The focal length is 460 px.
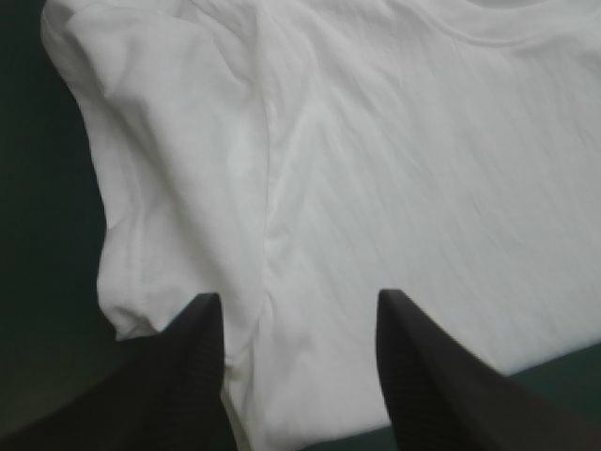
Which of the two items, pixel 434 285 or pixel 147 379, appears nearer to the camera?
pixel 147 379

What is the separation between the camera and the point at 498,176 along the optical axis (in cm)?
26.4

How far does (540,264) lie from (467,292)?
4.5 cm

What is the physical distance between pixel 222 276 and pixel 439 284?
11.5cm

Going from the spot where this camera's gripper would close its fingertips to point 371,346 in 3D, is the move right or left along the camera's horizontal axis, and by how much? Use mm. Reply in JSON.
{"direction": "right", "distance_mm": 36}

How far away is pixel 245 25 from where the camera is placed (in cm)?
26.0

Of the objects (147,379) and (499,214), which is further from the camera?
(499,214)

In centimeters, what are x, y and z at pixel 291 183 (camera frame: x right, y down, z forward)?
(-0.3, -1.0, 25.1)

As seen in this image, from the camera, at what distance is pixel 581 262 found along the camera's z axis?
10.11 inches

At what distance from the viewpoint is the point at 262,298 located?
0.730ft

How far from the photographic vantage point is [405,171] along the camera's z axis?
0.851 feet

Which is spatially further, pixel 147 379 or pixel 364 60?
pixel 364 60

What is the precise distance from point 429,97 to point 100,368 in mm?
226

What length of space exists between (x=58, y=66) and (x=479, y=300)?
9.99 inches

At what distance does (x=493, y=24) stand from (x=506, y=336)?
0.603 ft

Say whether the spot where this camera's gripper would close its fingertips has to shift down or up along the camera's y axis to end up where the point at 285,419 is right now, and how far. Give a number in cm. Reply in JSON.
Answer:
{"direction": "down", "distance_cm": 7.3}

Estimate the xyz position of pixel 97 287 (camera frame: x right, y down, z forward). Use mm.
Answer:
(-91, 38, 212)

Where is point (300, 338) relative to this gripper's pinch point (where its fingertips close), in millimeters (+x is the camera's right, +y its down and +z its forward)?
(1, 37, 114)

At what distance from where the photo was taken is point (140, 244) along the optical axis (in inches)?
8.94

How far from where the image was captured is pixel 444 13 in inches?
11.22

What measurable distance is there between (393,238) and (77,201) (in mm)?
166

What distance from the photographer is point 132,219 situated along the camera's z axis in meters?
0.236

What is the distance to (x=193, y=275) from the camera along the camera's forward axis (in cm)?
22.5

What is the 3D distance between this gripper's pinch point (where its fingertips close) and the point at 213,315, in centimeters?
2.6

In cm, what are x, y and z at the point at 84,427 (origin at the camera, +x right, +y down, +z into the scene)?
(-2.9, 3.1, 6.4)
